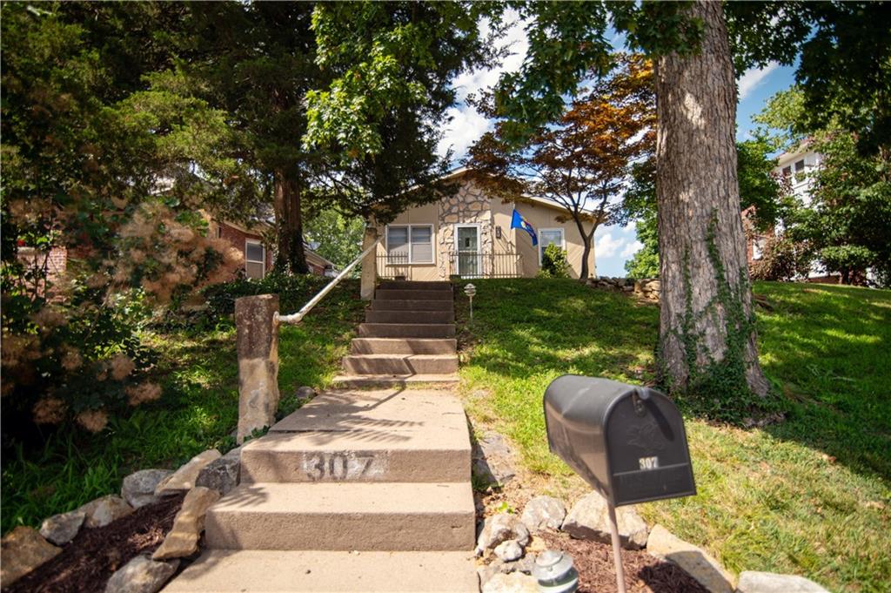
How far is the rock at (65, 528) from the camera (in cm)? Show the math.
Edge pixels: (39, 532), (85, 514)
Physical span: about 24.0 cm
Span in the image = sqrt((85 - 39)^2 + (532 - 514)^2) = 49 px
Focal length: about 400 px
Depth = focal length * physical span / span in the image = 400 * 24.0 / 49 = 195.9 cm
